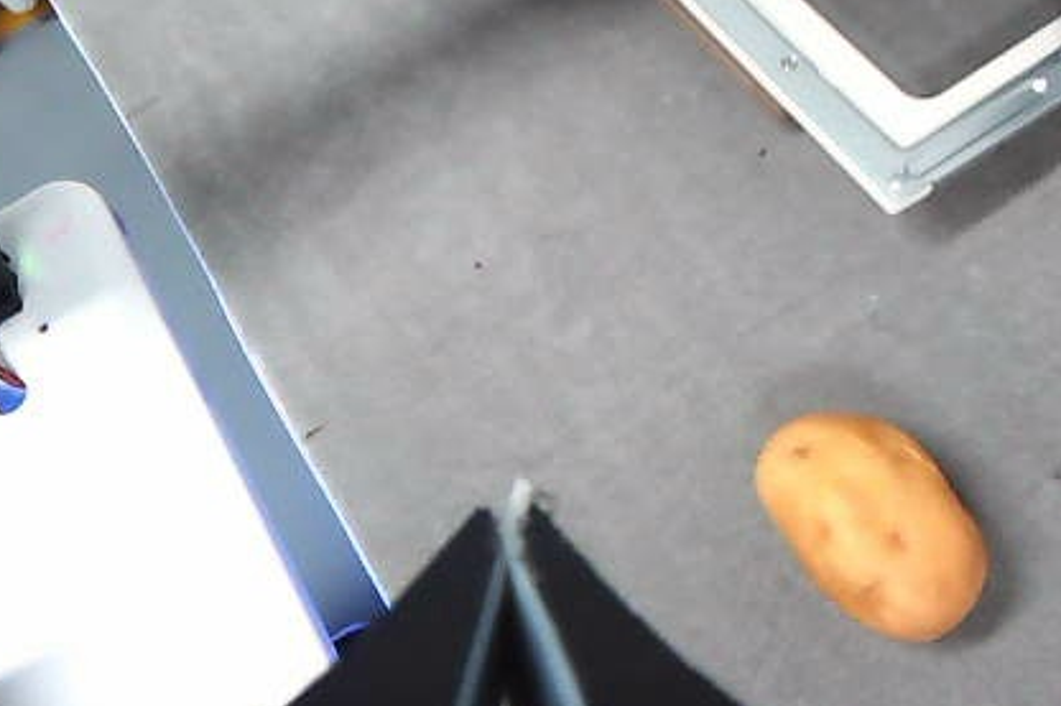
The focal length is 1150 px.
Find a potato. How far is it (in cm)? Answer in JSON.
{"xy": [863, 505], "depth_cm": 41.2}
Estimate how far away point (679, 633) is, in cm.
45.5
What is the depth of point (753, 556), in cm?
46.3
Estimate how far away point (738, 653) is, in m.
0.45
